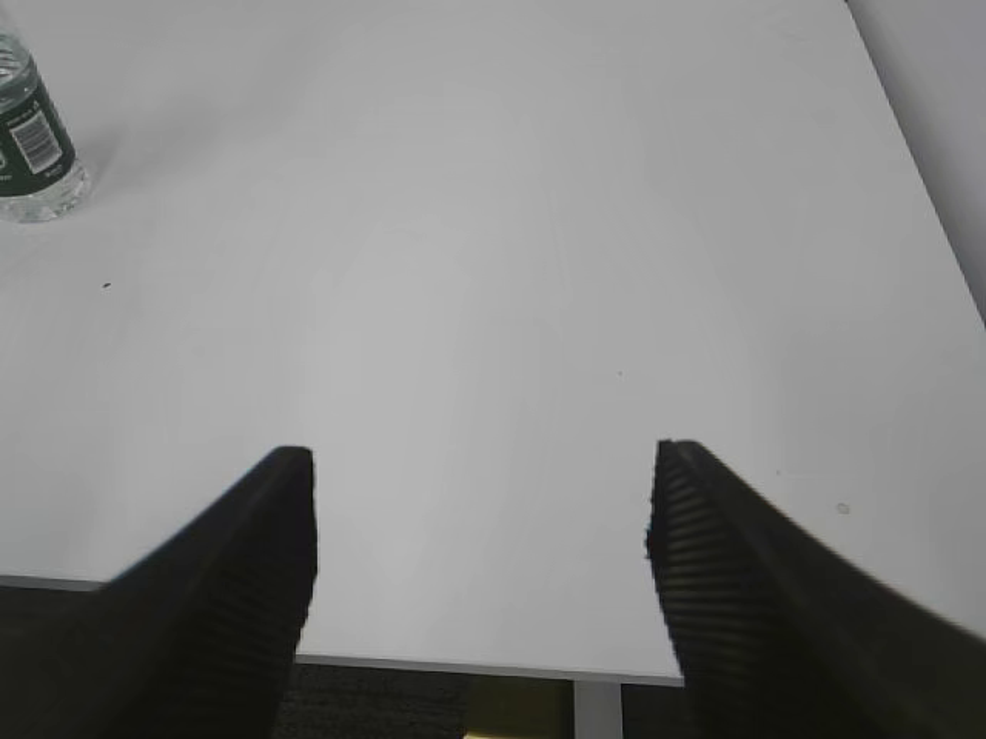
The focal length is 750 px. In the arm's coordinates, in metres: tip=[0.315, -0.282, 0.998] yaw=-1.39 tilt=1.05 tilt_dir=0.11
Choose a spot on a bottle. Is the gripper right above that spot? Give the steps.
Bottle: pixel (42, 173)
Where the gripper would land: (418, 734)
Error right in the image ~ -0.221 m
Error up in the image ~ 0.280 m
Image right, in the arm's axes = (cos(yaw), sin(yaw)) = (cos(-1.39), sin(-1.39)) = (0.180, -0.984)
Image up, in the arm's axes = (-sin(yaw), cos(yaw)) = (0.984, 0.180)
Move = error right * image right + error up * image up = -0.221 * (0.180, -0.984) + 0.280 * (0.984, 0.180) = (0.236, 0.268) m
Target = tip + move = (0.315, -0.282) + (0.236, 0.268) = (0.551, -0.014) m
Distance to move = sqrt(0.236**2 + 0.268**2) = 0.357 m
Lined up (within 0.02 m)? 0.357 >= 0.02, so no
